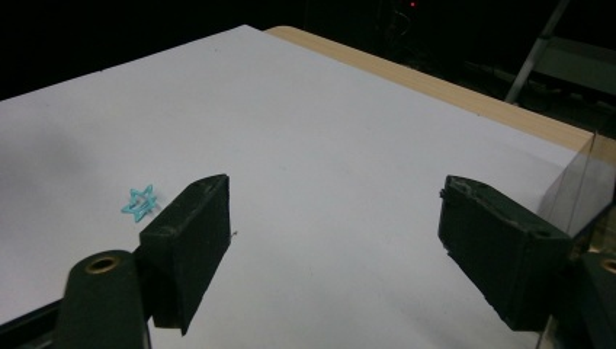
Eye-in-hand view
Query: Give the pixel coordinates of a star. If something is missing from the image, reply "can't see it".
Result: 138,201
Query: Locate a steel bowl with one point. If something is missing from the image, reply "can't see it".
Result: can't see it
